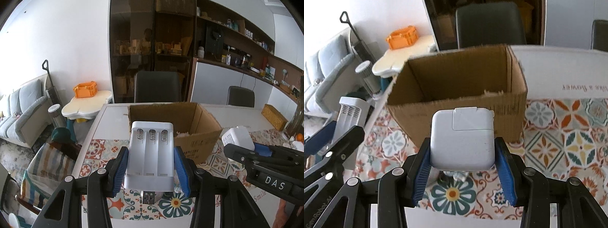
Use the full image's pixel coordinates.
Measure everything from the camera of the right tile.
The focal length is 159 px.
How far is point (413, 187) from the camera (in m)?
0.07
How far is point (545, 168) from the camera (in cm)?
26.6
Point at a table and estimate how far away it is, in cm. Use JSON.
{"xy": [577, 68], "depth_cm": 44.6}
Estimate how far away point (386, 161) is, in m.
0.34
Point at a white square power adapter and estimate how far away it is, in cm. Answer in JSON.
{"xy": [462, 138], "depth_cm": 9.7}
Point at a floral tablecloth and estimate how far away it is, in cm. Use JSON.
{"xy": [589, 130], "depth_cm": 29.1}
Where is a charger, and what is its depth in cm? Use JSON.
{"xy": [351, 114], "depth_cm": 13.1}
